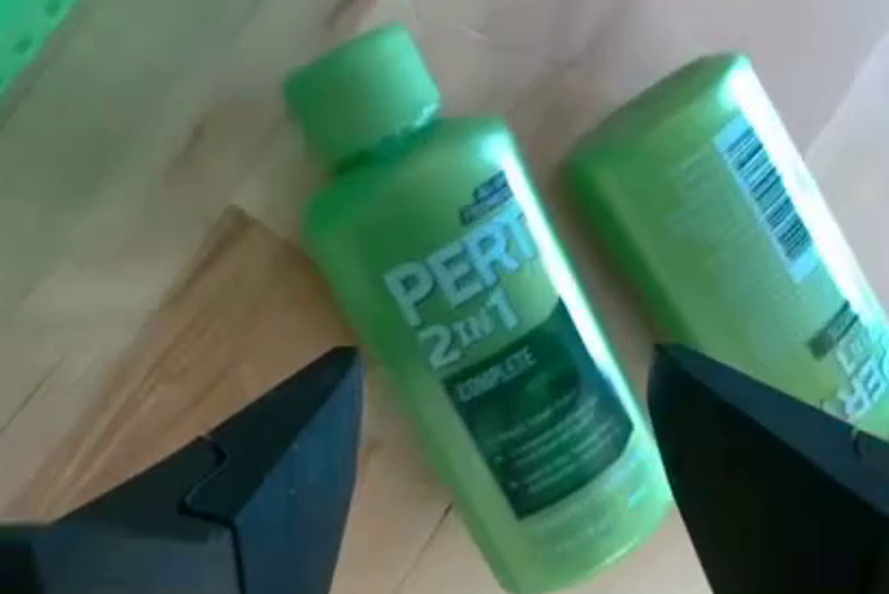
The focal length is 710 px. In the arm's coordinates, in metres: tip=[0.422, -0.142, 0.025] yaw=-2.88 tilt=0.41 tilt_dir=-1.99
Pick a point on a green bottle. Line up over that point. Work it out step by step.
Green bottle: at (433, 246)
Where the gripper would land: (512, 363)
Gap right in the picture ≈ -0.013 m
Gap up in the picture ≈ 0.018 m
Picture right, in the arm's axes = (cos(yaw), sin(yaw)) = (cos(-2.88), sin(-2.88)) = (-0.966, -0.259)
Picture up, in the arm's axes = (-sin(yaw), cos(yaw)) = (0.259, -0.966)
Move = gap right × picture right + gap up × picture up = -0.013 × (-0.966, -0.259) + 0.018 × (0.259, -0.966) = (0.017, -0.014) m
Goal = tip + move = (0.422, -0.142) + (0.017, -0.014) = (0.439, -0.156) m
Distance to move = √(0.017² + (-0.014)²) = 0.022 m
Already lined up (within 0.02 m)? 0.022 ≥ 0.02, so no
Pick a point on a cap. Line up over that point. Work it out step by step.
Cap: at (361, 96)
Where the gripper would land: (512, 363)
Gap right in the picture ≈ -0.024 m
Gap up in the picture ≈ 0.042 m
Picture right, in the arm's axes = (cos(yaw), sin(yaw)) = (cos(-2.88), sin(-2.88)) = (-0.966, -0.259)
Picture up, in the arm's axes = (-sin(yaw), cos(yaw)) = (0.259, -0.966)
Move = gap right × picture right + gap up × picture up = -0.024 × (-0.966, -0.259) + 0.042 × (0.259, -0.966) = (0.034, -0.034) m
Goal = tip + move = (0.422, -0.142) + (0.034, -0.034) = (0.456, -0.176) m
Distance to move = √(0.034² + (-0.034)²) = 0.048 m
Already lined up (within 0.02 m)? 0.048 ≥ 0.02, so no
